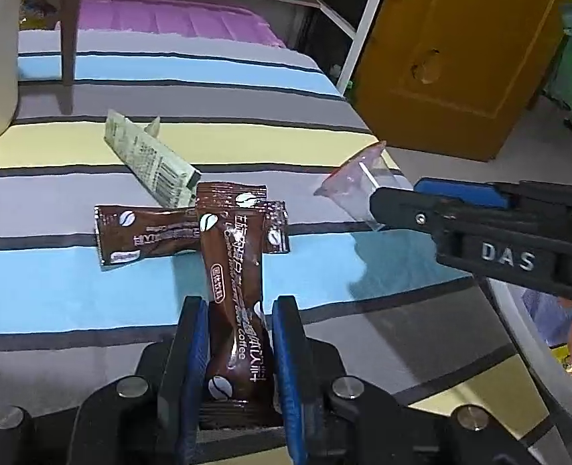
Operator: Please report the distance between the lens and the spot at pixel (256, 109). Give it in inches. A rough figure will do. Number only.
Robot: 12
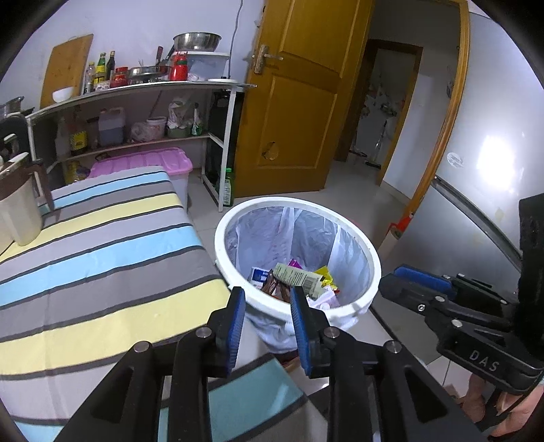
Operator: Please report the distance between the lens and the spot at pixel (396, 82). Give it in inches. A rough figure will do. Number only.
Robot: 82
